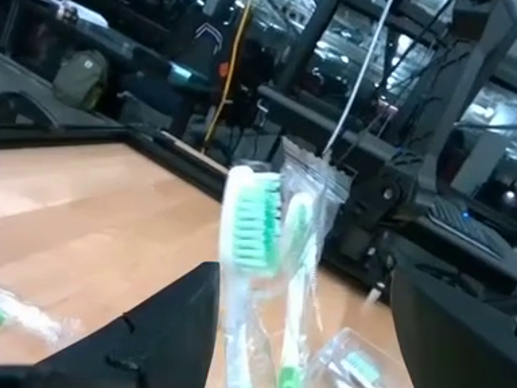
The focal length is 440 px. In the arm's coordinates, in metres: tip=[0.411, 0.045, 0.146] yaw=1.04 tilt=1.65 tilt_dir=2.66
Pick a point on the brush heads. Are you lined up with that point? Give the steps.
Brush heads: pixel (257, 222)
Going straight down, the gripper lands: below the picture
Gap right in the picture ≈ -0.016 m
Gap up in the picture ≈ 0.015 m
Picture right, in the arm's axes = (cos(yaw), sin(yaw)) = (cos(1.04), sin(1.04)) = (0.506, 0.862)
Picture up, in the arm's axes = (-sin(yaw), cos(yaw)) = (-0.862, 0.506)
Move = gap right × picture right + gap up × picture up = -0.016 × (0.506, 0.862) + 0.015 × (-0.862, 0.506) = (-0.021, -0.006) m
Goal = tip + move = (0.411, 0.045) + (-0.021, -0.006) = (0.390, 0.039) m
Length of the move = √((-0.021)² + (-0.006)²) = 0.022 m
Lined up (within 0.02 m)? 0.022 ≥ 0.02, so no
